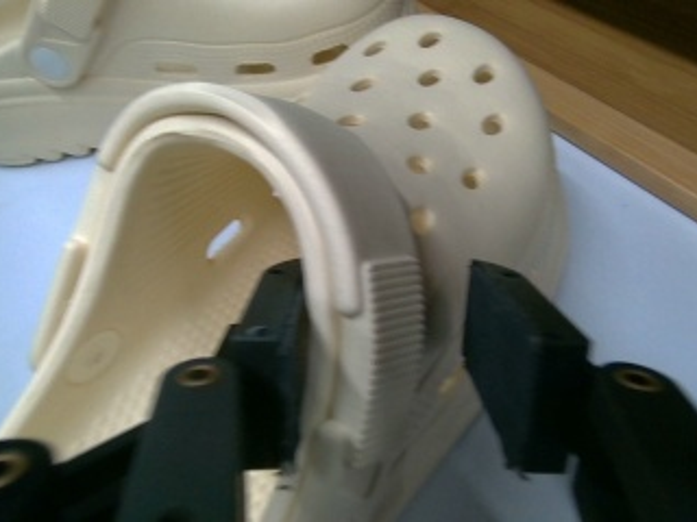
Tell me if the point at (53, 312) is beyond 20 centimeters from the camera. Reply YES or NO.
NO
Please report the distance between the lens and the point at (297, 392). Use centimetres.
6.9 centimeters
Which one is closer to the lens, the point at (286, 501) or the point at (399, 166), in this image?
the point at (286, 501)
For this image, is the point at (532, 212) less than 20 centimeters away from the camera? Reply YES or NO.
YES
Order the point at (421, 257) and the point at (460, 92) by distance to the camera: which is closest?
the point at (421, 257)
